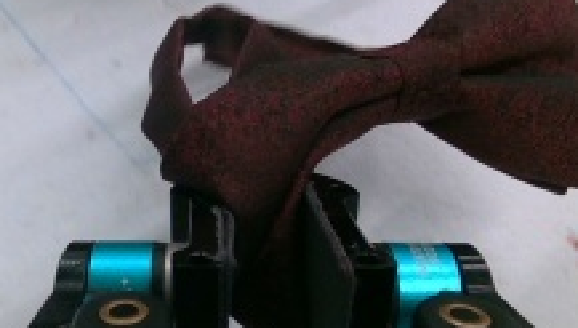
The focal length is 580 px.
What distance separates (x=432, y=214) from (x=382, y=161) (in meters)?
0.023

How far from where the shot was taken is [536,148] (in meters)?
0.122

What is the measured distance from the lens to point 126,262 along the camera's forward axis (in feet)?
0.266

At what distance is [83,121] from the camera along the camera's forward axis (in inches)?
7.21

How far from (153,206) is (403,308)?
0.104 meters

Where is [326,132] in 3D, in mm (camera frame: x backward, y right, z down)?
(-108, 6, -6)

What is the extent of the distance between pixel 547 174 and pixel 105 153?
0.121 metres

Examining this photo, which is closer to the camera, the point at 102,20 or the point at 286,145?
the point at 286,145

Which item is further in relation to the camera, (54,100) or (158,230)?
(54,100)

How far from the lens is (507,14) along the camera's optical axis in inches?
4.62

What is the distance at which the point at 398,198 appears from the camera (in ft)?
0.610

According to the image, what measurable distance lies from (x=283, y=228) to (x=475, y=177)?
0.111 m

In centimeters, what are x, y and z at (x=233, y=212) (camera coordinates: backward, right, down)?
(-10.1, -1.0, 0.8)

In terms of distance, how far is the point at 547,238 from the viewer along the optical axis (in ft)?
0.614

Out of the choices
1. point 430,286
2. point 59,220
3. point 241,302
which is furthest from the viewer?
point 59,220

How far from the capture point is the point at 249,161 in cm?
10.2

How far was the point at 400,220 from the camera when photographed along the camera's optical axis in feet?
0.595
